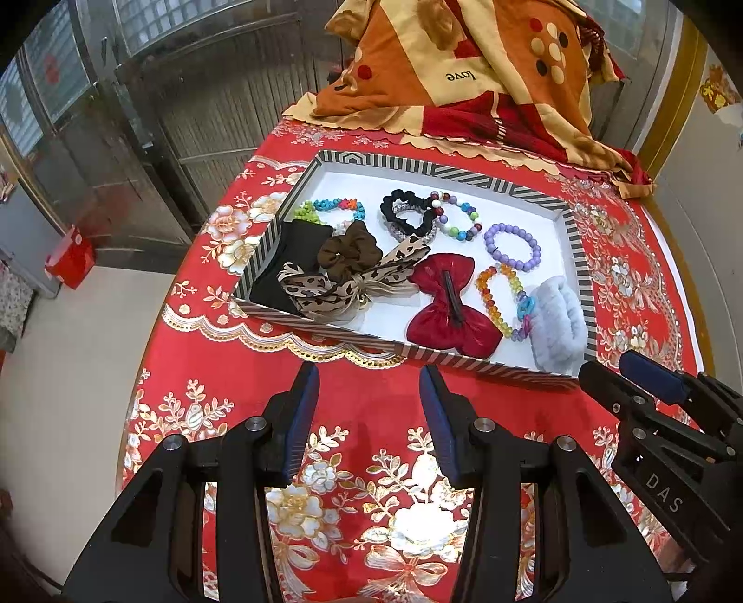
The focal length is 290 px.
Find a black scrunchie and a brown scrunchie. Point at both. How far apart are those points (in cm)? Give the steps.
Black scrunchie: pixel (398, 195), depth ~ 30.6 cm
Brown scrunchie: pixel (349, 254), depth ~ 23.9 cm
Offset across the image ~ 9.4 cm
Depth offset = 30.6 - 23.9 = 6.7 cm
Total distance = sqrt(offset across the image**2 + depth offset**2) = sqrt(9.4**2 + 6.7**2) = 11.5 cm
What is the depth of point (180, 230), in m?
1.11
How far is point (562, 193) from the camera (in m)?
0.35
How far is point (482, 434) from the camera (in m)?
0.07
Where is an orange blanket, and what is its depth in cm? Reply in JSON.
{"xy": [493, 74], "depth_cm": 36.7}
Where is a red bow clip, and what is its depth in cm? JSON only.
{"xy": [445, 325], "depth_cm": 23.5}
